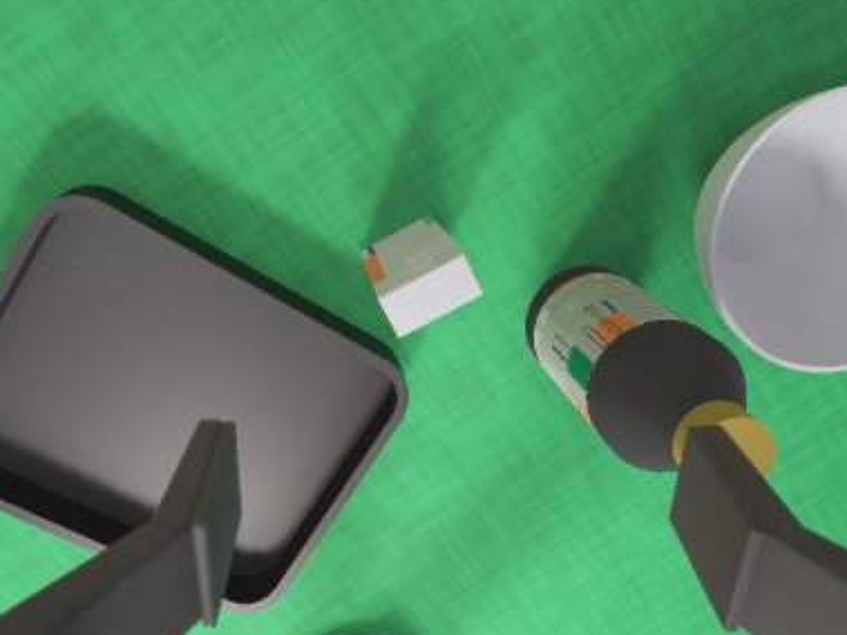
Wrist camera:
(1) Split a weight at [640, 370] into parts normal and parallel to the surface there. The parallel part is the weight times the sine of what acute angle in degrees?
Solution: 59°
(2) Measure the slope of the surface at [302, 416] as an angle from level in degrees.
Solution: 0°
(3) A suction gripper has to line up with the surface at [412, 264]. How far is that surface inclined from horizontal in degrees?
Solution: 90°
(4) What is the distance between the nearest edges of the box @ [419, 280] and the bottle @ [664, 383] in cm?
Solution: 5.2 centimeters
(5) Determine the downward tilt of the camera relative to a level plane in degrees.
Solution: 69°
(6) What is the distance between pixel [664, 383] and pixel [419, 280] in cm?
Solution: 9.7 centimeters
